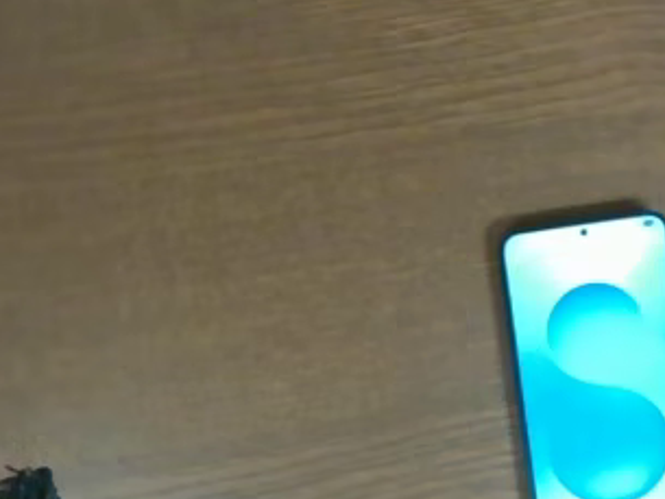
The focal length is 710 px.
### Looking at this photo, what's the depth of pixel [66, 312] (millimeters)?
340

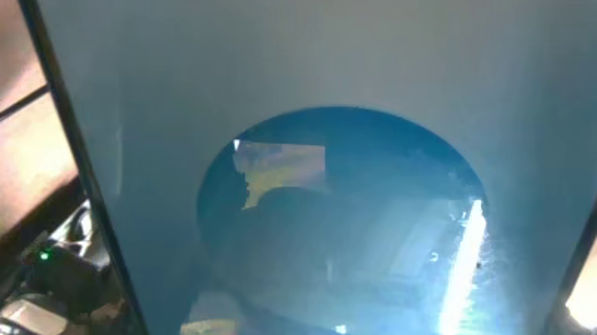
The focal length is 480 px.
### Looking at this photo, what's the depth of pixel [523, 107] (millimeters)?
57

